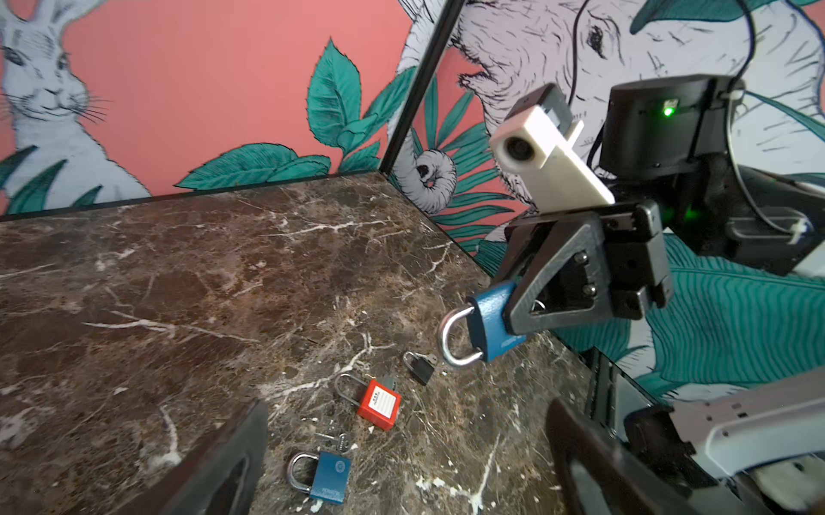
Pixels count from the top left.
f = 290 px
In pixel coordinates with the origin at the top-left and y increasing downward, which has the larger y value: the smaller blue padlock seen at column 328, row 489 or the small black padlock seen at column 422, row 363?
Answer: the smaller blue padlock
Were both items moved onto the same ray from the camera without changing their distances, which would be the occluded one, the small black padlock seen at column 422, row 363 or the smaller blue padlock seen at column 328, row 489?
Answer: the small black padlock
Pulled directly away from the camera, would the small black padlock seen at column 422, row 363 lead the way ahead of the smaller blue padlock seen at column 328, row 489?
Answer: yes
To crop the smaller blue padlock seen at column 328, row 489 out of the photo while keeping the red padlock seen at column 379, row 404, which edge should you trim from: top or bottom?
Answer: bottom
